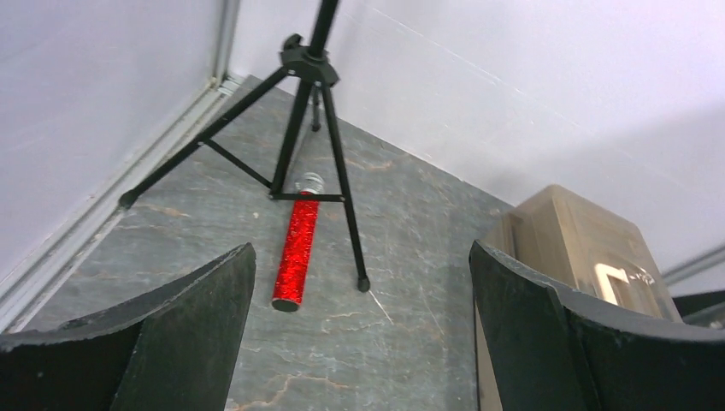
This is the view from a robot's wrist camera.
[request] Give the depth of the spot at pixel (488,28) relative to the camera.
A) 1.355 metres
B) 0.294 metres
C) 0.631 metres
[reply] C)
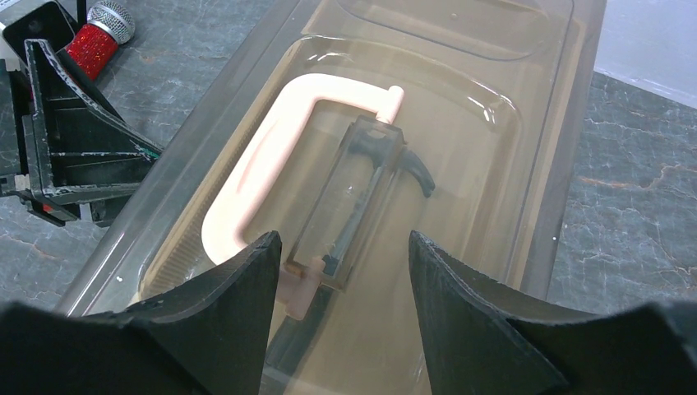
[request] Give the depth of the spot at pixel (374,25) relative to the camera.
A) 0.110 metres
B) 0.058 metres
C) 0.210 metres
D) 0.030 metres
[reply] C)
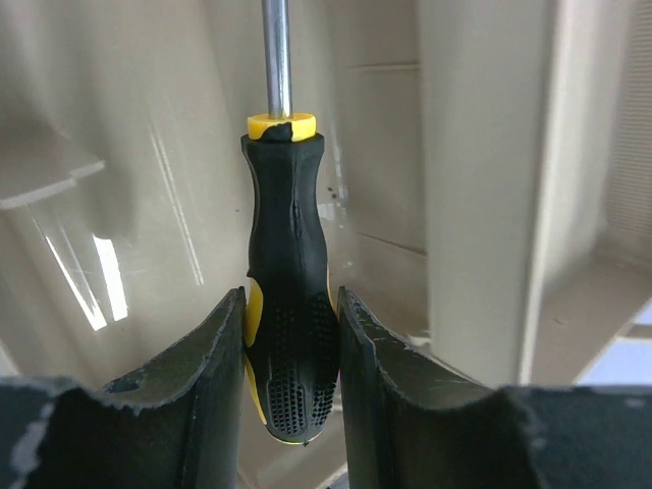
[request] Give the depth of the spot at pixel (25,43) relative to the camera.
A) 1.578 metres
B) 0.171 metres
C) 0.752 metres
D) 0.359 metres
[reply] B)
